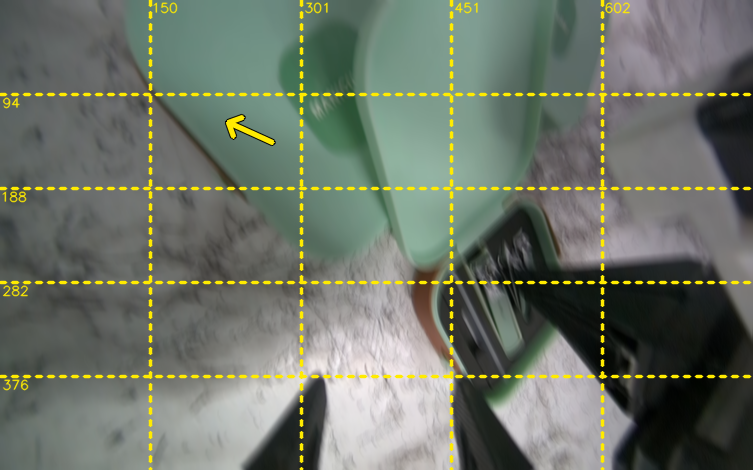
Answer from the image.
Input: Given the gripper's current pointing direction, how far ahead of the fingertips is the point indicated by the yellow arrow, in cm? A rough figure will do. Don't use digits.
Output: three centimetres
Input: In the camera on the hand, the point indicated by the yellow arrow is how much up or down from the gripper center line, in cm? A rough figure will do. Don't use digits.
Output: up eight centimetres
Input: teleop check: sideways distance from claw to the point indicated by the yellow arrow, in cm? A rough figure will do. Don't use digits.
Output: left five centimetres
